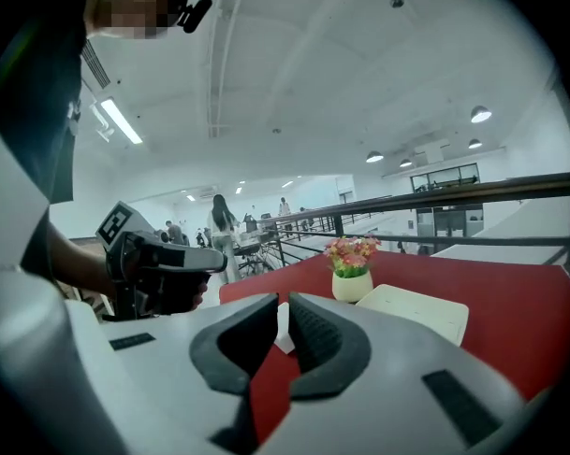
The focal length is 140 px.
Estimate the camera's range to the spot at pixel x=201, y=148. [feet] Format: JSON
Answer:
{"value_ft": 9.9}
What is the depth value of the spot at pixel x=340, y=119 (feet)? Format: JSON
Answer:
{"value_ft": 10.9}
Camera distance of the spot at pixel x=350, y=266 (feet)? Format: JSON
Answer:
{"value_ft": 1.2}
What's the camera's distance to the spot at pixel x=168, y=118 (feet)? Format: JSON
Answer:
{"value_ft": 6.3}
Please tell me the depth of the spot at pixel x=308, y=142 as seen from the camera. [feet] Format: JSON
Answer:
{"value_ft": 13.1}
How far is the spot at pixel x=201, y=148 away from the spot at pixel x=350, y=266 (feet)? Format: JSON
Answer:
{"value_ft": 13.6}
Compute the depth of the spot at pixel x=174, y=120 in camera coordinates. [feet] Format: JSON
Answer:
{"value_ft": 6.8}
